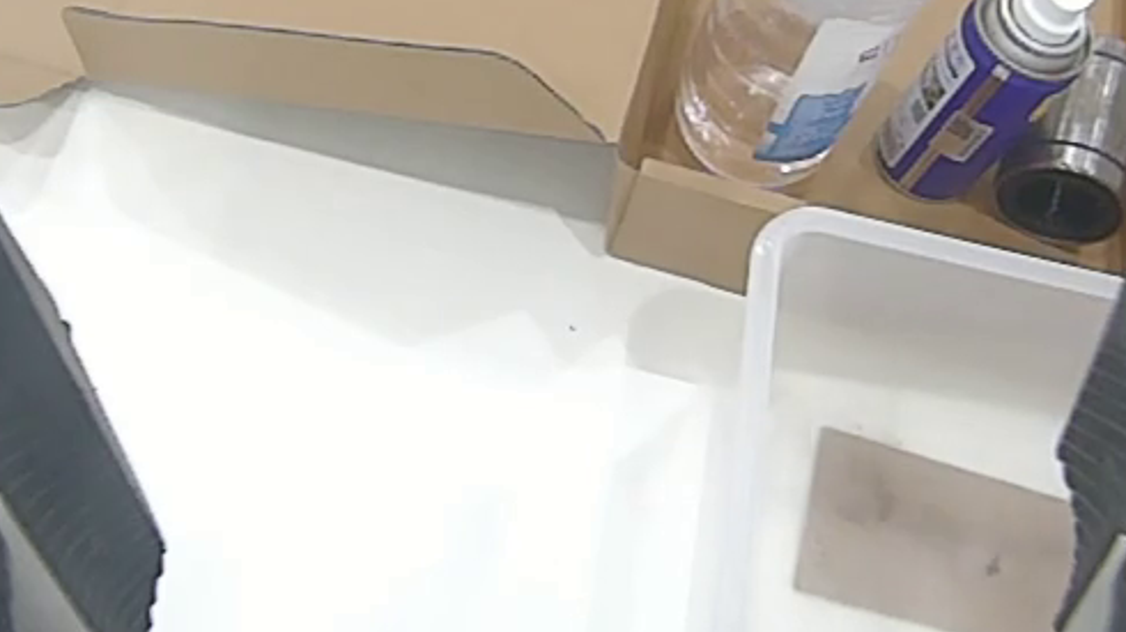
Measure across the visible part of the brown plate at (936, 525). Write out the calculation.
Actual span: about 5.6 cm
Opposite edges: (911, 621), (955, 468)
Apparent span = sqrt((955 - 911)^2 + (621 - 468)^2) = 159 px
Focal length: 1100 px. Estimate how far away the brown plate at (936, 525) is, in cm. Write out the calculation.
Distance from the camera = focal length * actual span / apparent span = 1100 * 5.6 / 159 = 38.7 cm
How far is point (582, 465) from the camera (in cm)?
37.9
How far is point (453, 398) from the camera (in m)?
0.384
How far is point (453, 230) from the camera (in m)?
0.413
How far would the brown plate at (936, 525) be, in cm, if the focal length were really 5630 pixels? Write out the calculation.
Distance from the camera = focal length * actual span / apparent span = 5630 * 5.6 / 159 = 198.3 cm
